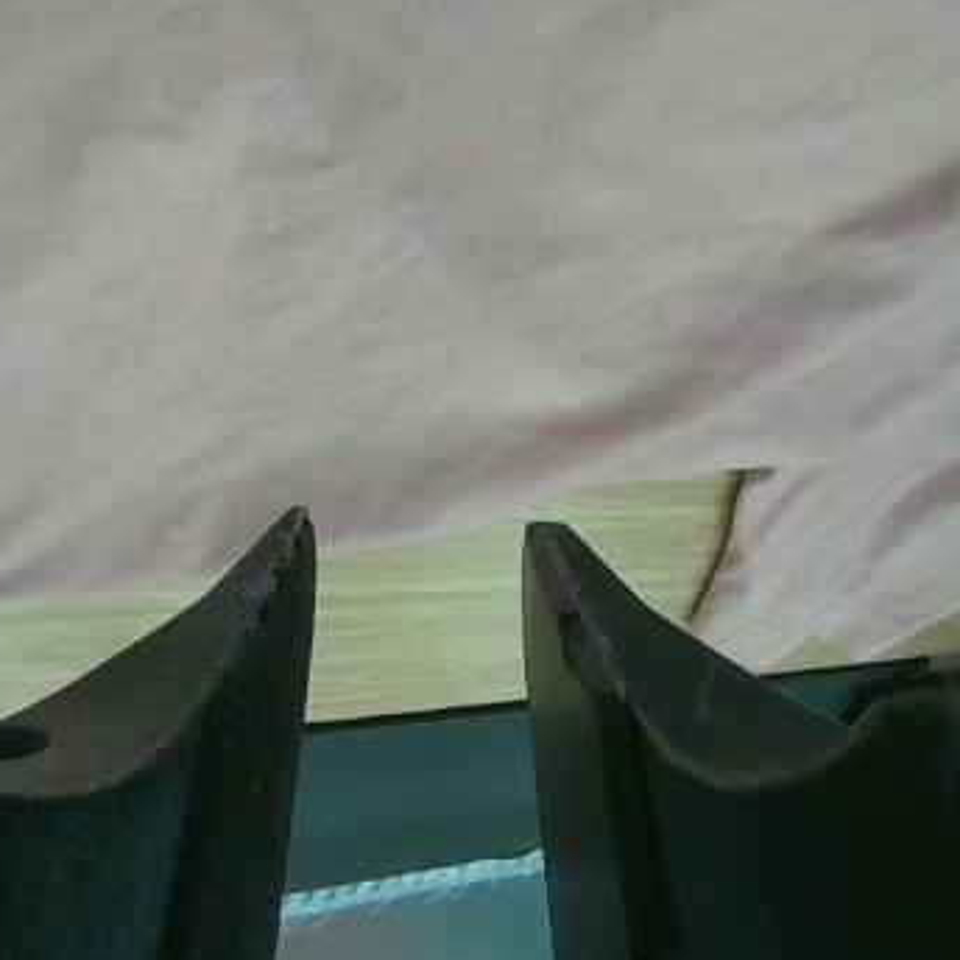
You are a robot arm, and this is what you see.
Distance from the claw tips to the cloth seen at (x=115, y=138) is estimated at 0.130 m.
